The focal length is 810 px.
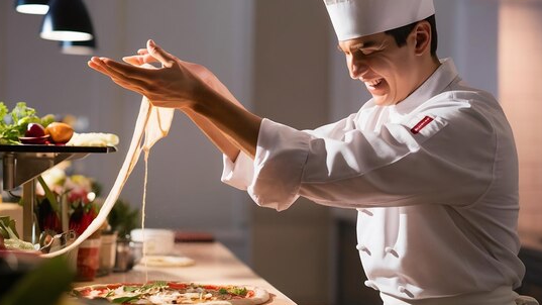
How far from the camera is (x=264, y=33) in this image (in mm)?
5836

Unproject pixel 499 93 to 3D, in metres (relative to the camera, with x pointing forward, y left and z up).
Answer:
(4.22, -1.18, 0.31)

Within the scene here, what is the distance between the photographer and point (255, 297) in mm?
1940

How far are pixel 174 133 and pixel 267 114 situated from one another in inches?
27.2

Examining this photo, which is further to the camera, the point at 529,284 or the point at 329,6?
the point at 529,284

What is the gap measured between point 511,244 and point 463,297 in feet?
0.55

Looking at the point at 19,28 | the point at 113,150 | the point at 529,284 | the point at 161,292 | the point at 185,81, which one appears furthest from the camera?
the point at 19,28

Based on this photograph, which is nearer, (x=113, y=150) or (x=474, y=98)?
(x=474, y=98)

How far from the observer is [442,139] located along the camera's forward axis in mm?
1691

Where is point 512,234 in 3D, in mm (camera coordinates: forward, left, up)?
(1871, -554, -189)

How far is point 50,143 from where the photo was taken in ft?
7.43

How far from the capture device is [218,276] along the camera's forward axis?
2.62 m

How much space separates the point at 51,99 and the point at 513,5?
3.30m

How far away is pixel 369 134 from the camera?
1681mm

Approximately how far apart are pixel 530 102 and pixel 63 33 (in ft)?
7.91

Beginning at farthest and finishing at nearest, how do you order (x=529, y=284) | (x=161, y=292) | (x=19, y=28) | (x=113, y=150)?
(x=19, y=28)
(x=529, y=284)
(x=113, y=150)
(x=161, y=292)

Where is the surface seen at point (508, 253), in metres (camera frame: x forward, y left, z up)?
(1.86, -0.54, -0.23)

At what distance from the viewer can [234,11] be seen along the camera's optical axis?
6.02 m

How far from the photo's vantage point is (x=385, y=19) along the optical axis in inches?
75.6

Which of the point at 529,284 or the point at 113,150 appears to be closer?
the point at 113,150

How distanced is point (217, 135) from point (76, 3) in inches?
73.2

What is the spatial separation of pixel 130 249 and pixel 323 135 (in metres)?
0.91

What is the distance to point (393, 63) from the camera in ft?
6.22
